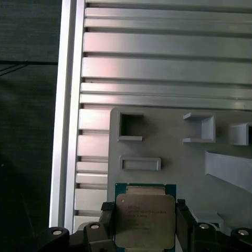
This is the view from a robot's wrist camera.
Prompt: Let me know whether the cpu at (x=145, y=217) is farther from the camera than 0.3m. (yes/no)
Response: No

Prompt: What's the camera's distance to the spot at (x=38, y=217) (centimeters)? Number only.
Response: 114

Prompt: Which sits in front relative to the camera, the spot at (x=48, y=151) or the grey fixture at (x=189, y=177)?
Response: grey fixture at (x=189, y=177)

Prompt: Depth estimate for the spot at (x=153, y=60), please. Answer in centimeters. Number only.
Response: 32

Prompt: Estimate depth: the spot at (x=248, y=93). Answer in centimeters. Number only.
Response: 31

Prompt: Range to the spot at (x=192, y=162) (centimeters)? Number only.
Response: 30

